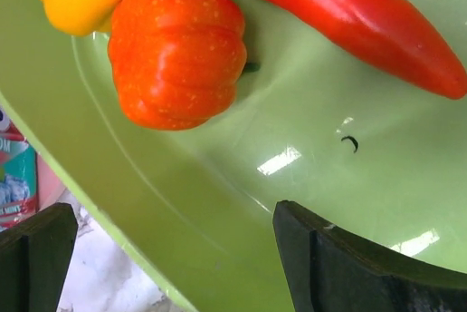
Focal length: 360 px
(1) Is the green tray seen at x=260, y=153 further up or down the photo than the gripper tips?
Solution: up
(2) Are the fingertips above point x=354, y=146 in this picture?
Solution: no
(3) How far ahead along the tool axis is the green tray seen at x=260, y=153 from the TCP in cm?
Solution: around 6.4 cm
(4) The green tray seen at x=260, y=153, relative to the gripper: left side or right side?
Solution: right
